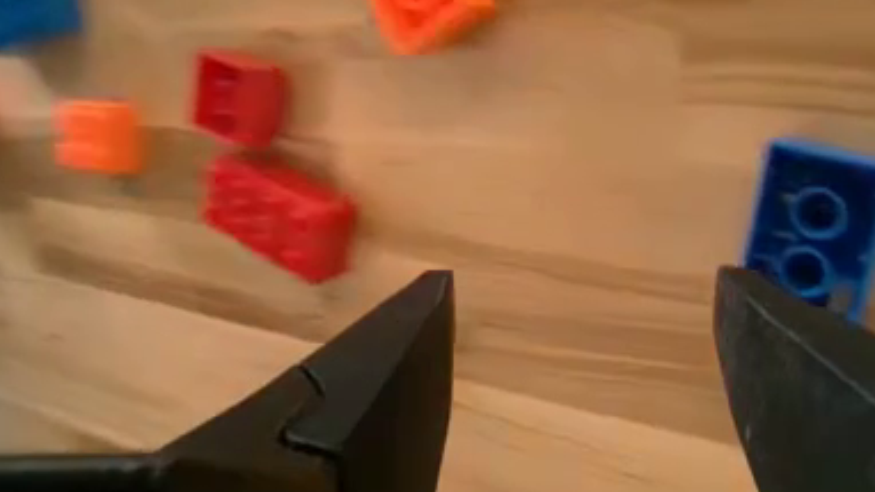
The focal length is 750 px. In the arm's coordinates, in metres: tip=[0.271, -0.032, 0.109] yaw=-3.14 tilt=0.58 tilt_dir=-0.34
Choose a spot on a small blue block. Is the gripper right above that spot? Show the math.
Small blue block: pixel (825, 195)
Spot straight below the gripper: (778, 180)
Gap right in the picture ≈ 0.012 m
Gap up in the picture ≈ -0.002 m
Picture right, in the arm's axes = (cos(yaw), sin(yaw)) = (cos(-3.14), sin(-3.14)) = (-1.000, -0.002)
Picture up, in the arm's axes = (-sin(yaw), cos(yaw)) = (0.002, -1.000)
Move = gap right * picture right + gap up * picture up = 0.012 * (-1.000, -0.002) + (-0.002) * (0.002, -1.000) = (-0.012, 0.002) m
Goal = tip + move = (0.271, -0.032) + (-0.012, 0.002) = (0.259, -0.030) m
Length of the move = sqrt((-0.012)^2 + 0.002^2) = 0.012 m
Lined up (within 0.02 m)? 0.012 < 0.02, so yes
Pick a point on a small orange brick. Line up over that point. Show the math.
Small orange brick: pixel (99, 145)
Spot straight below the gripper: (778, 180)
Gap right in the picture ≈ -0.298 m
Gap up in the picture ≈ -0.010 m (measured in the arm's xy plane; from this camera angle, the point appears above the landing spot)
Picture right, in the arm's axes = (cos(yaw), sin(yaw)) = (cos(-3.14), sin(-3.14)) = (-1.000, -0.002)
Picture up, in the arm's axes = (-sin(yaw), cos(yaw)) = (0.002, -1.000)
Move = gap right * picture right + gap up * picture up = -0.298 * (-1.000, -0.002) + (-0.010) * (0.002, -1.000) = (0.298, 0.011) m
Goal = tip + move = (0.271, -0.032) + (0.298, 0.011) = (0.569, -0.021) m
Length of the move = sqrt(0.298^2 + 0.011^2) = 0.298 m
Lined up already (within 0.02 m)? 0.298 >= 0.02, so no
